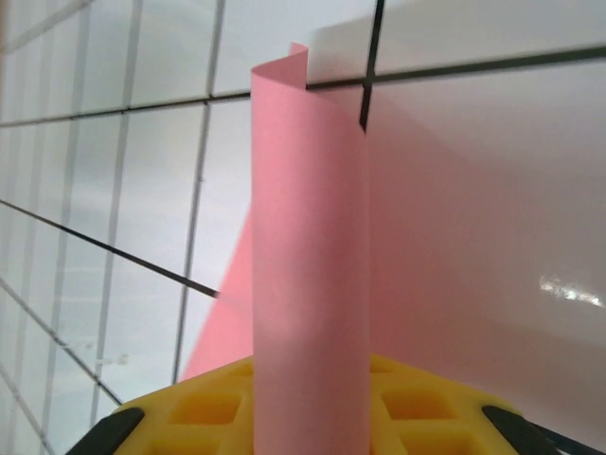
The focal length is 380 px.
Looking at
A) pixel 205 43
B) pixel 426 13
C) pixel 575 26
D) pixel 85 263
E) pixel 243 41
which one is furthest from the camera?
pixel 85 263

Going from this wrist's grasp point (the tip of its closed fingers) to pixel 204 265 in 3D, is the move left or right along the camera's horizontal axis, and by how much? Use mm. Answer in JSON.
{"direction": "left", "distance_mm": 54}

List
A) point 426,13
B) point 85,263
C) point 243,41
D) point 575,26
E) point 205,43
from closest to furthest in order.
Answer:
point 575,26 → point 426,13 → point 243,41 → point 205,43 → point 85,263

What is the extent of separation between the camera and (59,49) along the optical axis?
365 mm

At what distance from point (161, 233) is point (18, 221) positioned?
1.062 ft

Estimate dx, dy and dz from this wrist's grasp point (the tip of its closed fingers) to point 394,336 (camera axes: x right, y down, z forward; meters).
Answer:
(0.029, 0.001, 0.034)

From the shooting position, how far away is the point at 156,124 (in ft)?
0.772

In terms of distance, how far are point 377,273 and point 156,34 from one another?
21.5 cm

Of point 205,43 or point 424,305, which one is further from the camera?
point 205,43

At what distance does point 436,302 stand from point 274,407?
83 millimetres

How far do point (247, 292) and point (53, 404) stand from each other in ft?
0.952

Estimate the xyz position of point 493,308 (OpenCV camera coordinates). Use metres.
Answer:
(0.055, 0.022, 0.107)

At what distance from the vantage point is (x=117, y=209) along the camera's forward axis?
0.266 metres

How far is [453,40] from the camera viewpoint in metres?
0.118

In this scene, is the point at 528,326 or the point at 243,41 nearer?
the point at 528,326

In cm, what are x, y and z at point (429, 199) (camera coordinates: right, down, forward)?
(4.1, -1.0, 12.1)

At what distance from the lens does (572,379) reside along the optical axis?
9.5 cm

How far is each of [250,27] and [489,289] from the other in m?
0.158

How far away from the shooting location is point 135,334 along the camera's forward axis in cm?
24.3

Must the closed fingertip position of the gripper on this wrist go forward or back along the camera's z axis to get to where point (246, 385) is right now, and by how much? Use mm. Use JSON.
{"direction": "back", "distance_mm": 21}

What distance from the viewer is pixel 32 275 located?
39.2 cm

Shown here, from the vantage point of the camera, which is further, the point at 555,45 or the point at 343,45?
the point at 343,45

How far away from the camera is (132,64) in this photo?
26.1 centimetres

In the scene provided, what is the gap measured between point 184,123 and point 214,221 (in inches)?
2.56

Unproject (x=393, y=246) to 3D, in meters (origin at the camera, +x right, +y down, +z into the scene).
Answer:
(0.031, 0.005, 0.128)

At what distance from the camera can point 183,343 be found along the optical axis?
0.207 meters

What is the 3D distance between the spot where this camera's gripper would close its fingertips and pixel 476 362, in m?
0.052
